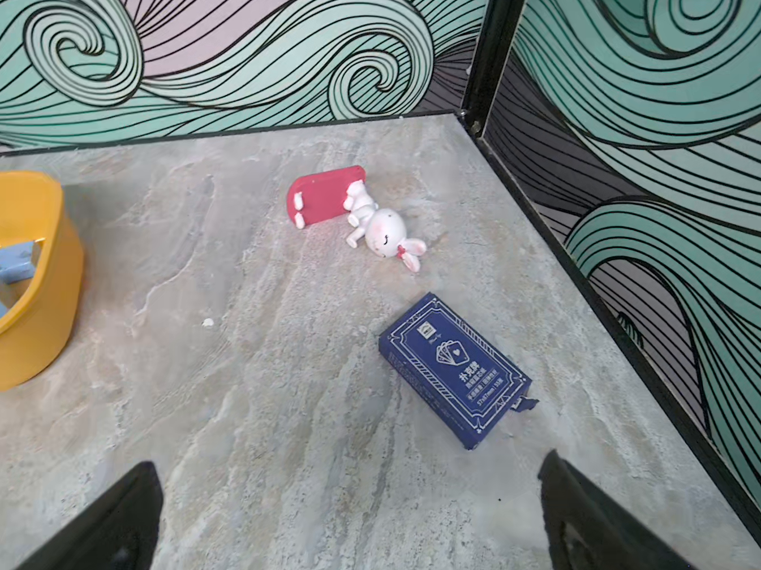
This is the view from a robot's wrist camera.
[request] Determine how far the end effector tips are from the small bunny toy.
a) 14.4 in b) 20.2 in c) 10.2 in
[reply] c)
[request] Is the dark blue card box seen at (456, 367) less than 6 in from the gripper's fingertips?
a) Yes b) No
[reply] b)
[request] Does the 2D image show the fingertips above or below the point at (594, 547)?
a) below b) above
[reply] b)
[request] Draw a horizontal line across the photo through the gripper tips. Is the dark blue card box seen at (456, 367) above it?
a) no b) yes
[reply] b)
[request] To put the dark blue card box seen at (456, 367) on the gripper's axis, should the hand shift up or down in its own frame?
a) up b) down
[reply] b)
